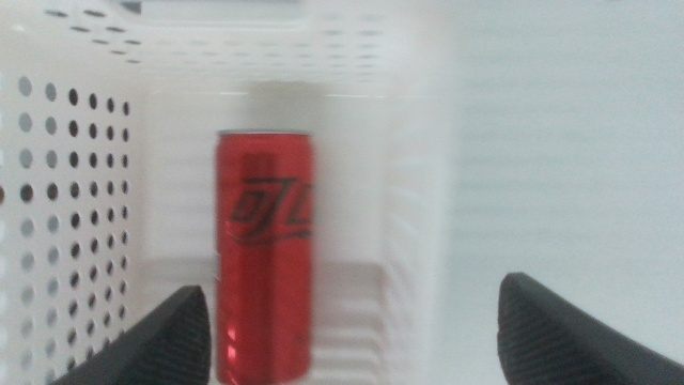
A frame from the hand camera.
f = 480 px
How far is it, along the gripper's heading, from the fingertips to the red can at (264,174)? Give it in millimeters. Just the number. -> 126
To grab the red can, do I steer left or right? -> left
